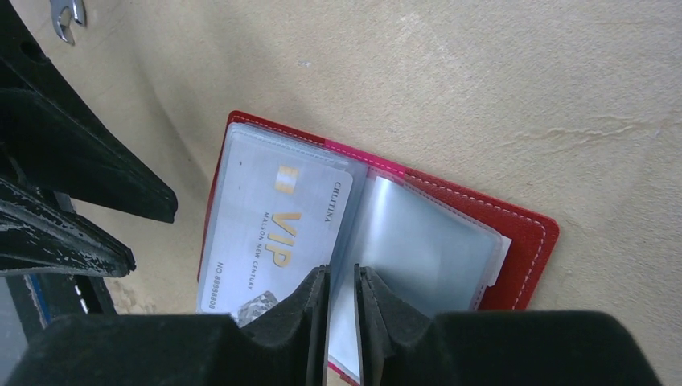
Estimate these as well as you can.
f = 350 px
Operator: I'm wondering how far the point at column 400, row 211 is from the point at column 94, row 16.
A: 0.447 m
B: 0.154 m
C: 0.263 m
Robot: C
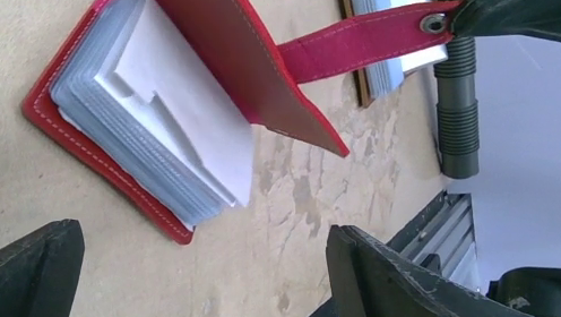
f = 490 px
Operator: I'm wondering how far the point at column 431, row 243 is from the point at column 143, row 313.
A: 0.217 m
B: 0.439 m
Robot: B
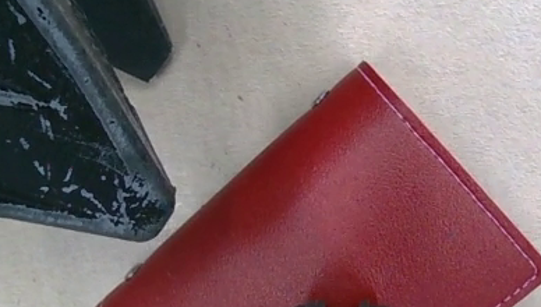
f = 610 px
Operator: I'm wondering how far the point at column 505, row 243 is from the point at column 34, row 126.
A: 0.109 m
B: 0.024 m
C: 0.051 m
Robot: A
